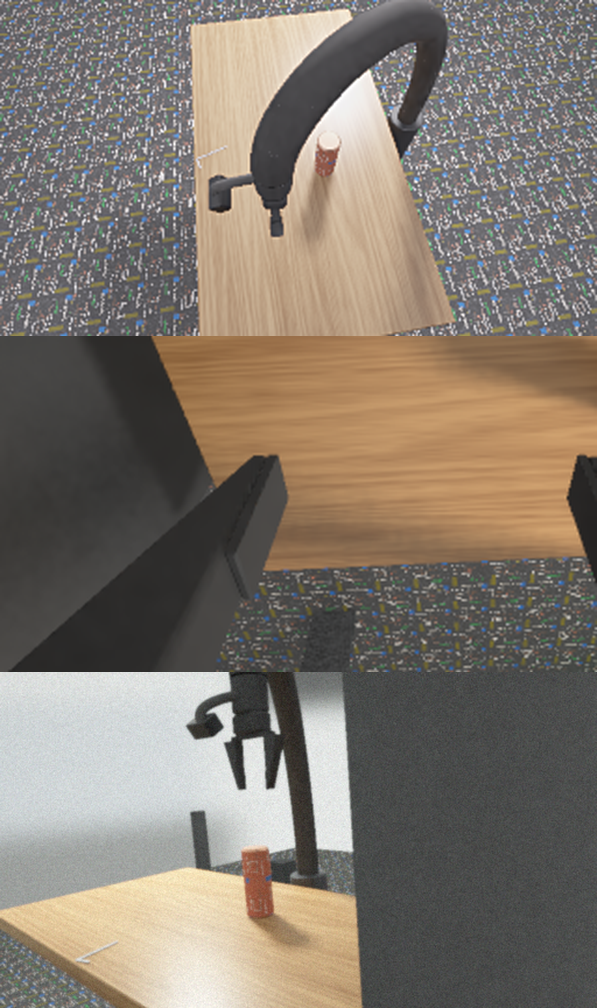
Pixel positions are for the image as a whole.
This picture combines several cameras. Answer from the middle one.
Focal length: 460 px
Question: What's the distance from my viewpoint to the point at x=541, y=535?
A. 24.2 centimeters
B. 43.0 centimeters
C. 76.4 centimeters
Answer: B.

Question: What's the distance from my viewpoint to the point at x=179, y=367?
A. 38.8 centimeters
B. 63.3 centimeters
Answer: A.

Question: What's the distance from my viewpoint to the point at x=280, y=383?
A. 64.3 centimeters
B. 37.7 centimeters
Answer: B.

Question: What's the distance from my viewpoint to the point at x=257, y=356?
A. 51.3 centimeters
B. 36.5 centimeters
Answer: B.

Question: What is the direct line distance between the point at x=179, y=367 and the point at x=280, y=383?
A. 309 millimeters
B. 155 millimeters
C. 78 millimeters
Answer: C.

